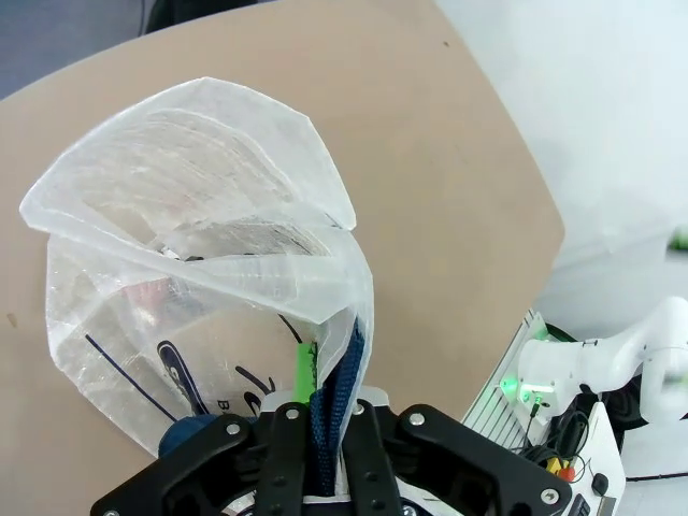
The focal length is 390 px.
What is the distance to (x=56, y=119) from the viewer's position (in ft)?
0.869

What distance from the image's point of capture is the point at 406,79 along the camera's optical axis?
1.727 ft

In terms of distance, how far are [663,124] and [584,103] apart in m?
0.275

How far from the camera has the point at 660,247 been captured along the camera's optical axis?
104.7 centimetres

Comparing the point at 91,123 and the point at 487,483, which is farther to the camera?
the point at 91,123

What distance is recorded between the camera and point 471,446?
0.093m

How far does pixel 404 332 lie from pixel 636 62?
1094 millimetres

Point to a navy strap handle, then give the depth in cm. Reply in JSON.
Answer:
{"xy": [335, 391], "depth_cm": 11.7}

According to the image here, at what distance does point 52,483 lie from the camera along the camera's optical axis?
0.722 ft

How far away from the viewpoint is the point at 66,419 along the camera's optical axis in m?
0.242

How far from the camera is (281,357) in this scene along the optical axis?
35.6 cm

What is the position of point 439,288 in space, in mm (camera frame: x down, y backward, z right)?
(15, -488, 112)

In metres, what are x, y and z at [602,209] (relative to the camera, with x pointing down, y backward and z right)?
(-0.237, -1.150, 0.878)

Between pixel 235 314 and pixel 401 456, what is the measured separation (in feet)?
0.865

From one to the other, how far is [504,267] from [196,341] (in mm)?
465

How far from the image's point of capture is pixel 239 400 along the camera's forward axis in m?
0.328

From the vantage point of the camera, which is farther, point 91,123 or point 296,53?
point 296,53

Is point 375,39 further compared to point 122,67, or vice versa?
point 375,39
